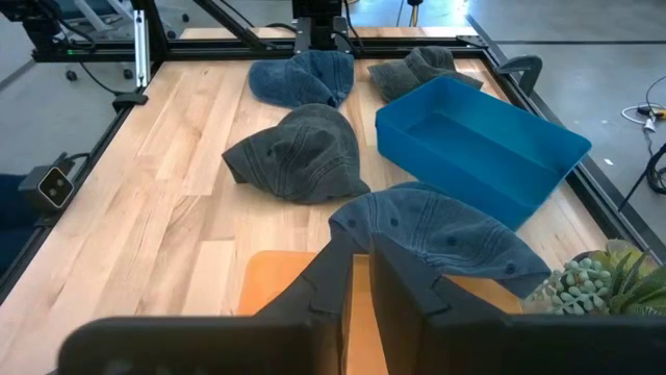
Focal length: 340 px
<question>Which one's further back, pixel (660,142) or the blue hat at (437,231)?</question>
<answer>pixel (660,142)</answer>
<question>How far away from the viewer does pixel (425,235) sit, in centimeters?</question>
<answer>~34.0 cm</answer>
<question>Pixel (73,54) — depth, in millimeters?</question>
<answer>~727 mm</answer>
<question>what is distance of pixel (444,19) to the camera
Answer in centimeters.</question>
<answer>~286.0 cm</answer>
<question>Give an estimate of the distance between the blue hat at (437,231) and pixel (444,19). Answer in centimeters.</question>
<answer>~305.6 cm</answer>
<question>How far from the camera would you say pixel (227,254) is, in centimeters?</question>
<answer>~40.9 cm</answer>
